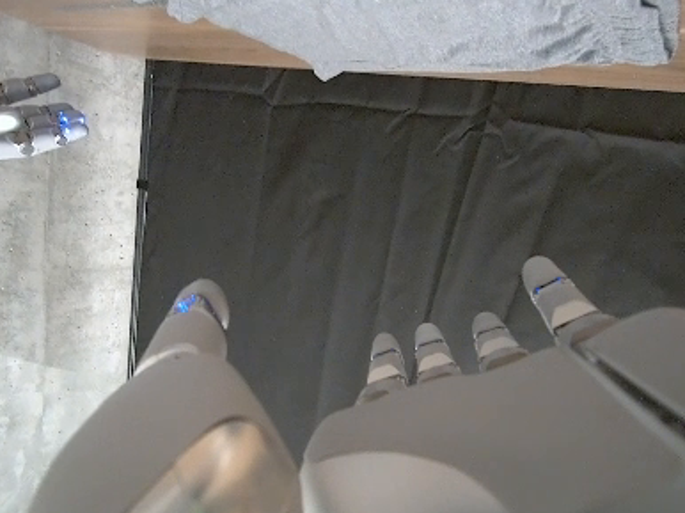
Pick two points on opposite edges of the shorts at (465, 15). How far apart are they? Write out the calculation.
Physical size ≈ 49.7 cm
Edge pixels: (169, 15), (678, 15)
Size in pixels = 678 − 169 = 509 px
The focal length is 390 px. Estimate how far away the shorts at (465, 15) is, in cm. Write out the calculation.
Depth = focal length × physical size ÷ size in pixels = 390 × 49.7 ÷ 509 = 38.1 cm
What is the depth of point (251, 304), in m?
0.832
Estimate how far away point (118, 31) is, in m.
0.729
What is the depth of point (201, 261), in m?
0.908
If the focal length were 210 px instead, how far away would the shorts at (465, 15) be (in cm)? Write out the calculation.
Depth = focal length × physical size ÷ size in pixels = 210 × 49.7 ÷ 509 = 20.5 cm
